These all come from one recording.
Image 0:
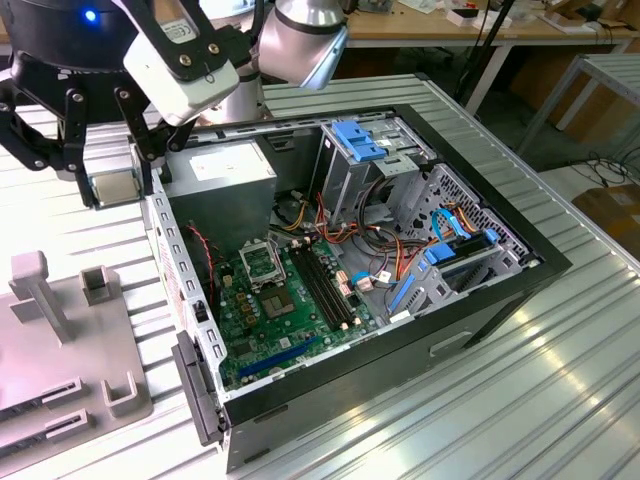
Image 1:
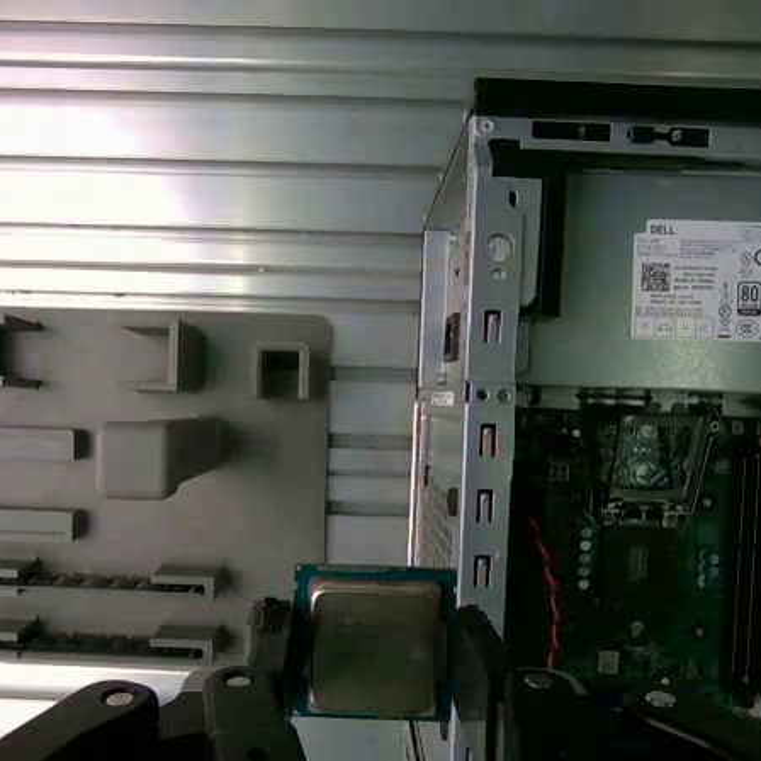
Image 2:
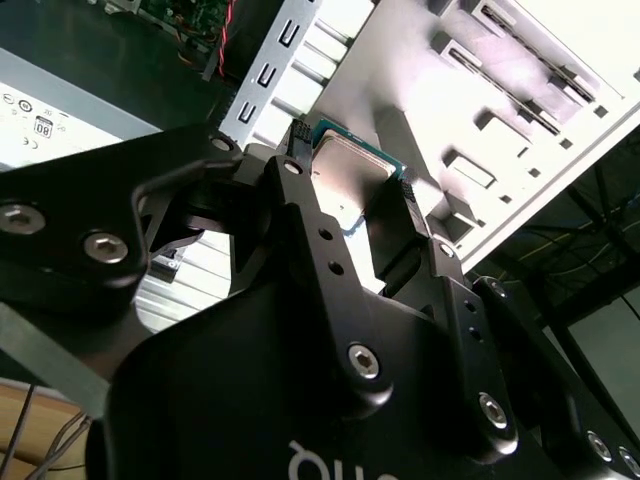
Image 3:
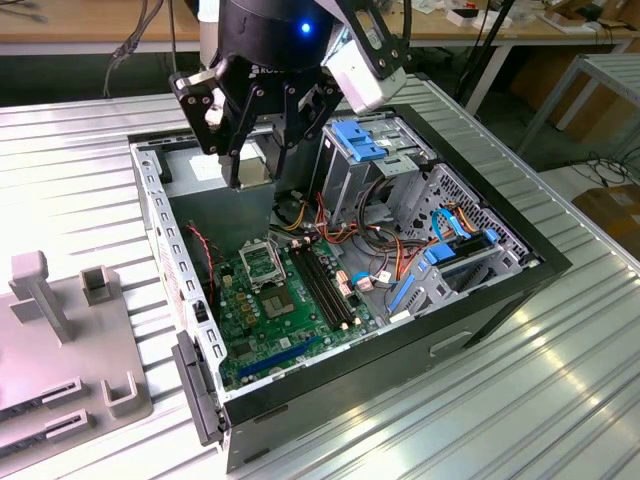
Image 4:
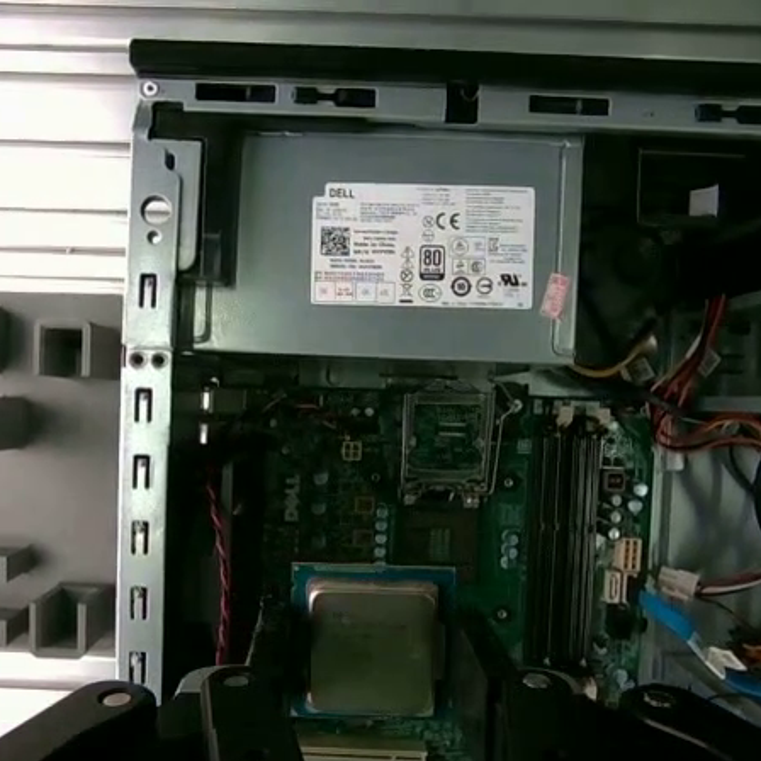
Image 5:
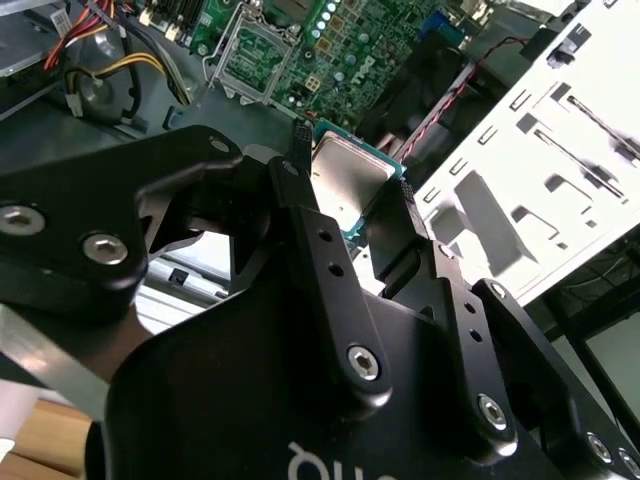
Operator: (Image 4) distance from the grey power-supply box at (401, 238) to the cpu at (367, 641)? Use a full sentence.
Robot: The distance separating the grey power-supply box at (401, 238) and the cpu at (367, 641) is roughly 140 millimetres.
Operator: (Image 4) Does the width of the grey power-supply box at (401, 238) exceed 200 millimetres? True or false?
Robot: false
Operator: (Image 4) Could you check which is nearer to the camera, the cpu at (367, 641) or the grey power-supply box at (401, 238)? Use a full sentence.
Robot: Between the cpu at (367, 641) and the grey power-supply box at (401, 238), the one that comes first in depth is the cpu.
